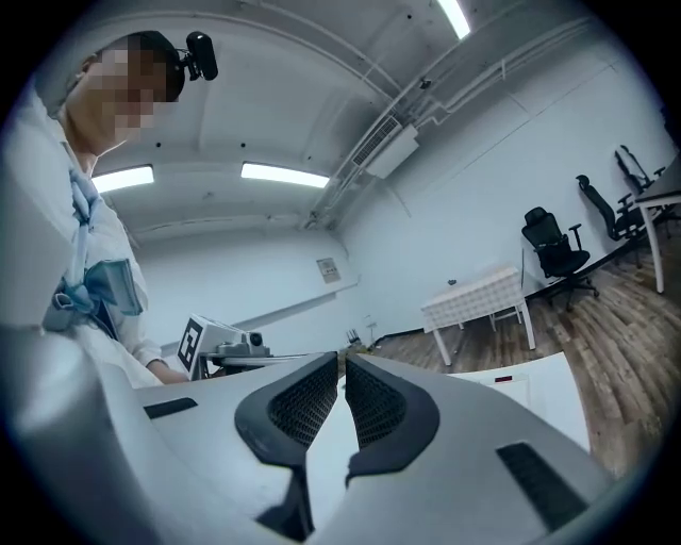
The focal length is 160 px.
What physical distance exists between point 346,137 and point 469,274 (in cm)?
283.8

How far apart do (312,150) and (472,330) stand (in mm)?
3501

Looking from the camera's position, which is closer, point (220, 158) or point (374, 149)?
point (220, 158)

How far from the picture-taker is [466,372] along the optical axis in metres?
1.170

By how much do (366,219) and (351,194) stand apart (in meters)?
0.633

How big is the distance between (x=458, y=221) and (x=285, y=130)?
2.729 m

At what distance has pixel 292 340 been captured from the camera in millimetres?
2474

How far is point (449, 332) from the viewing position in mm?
2135

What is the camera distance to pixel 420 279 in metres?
2.627

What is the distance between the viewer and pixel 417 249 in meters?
2.589

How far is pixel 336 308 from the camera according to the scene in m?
3.152

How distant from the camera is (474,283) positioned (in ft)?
4.366

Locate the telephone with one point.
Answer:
(516, 384)

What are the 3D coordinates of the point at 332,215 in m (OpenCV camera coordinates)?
(-0.193, -1.347, 3.538)

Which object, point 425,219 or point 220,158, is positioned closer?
point 220,158

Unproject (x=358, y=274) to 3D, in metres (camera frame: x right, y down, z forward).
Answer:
(0.393, -0.008, 3.674)

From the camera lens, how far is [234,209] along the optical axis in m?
2.295

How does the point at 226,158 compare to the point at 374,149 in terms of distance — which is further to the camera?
the point at 374,149
